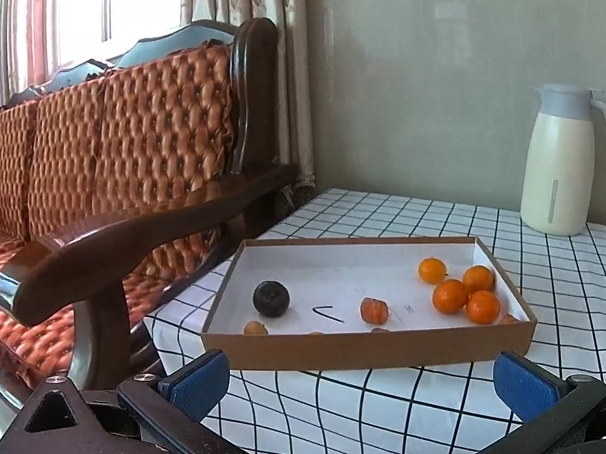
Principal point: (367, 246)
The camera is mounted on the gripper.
Where would the cream thermos jug be in the camera's coordinate system (x forward, y left, z up)? Give x, y, z in cm. (63.9, -34.5, 14.7)
